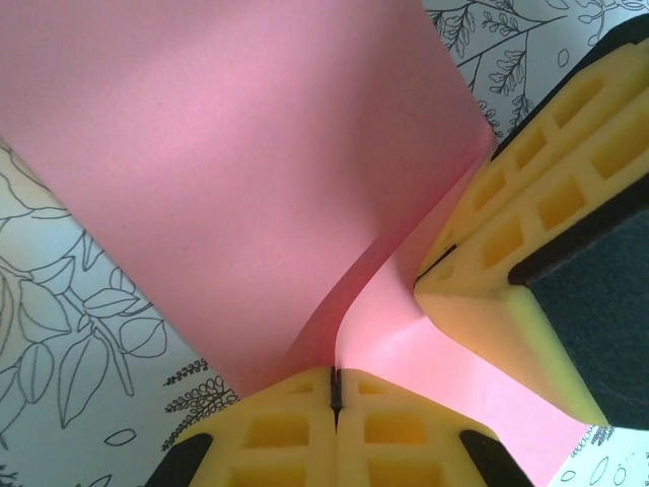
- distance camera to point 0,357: 7.2 cm
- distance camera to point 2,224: 7.2 cm
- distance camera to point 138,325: 8.1 cm
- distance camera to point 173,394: 8.3 cm
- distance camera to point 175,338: 8.3 cm
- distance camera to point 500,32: 11.4 cm
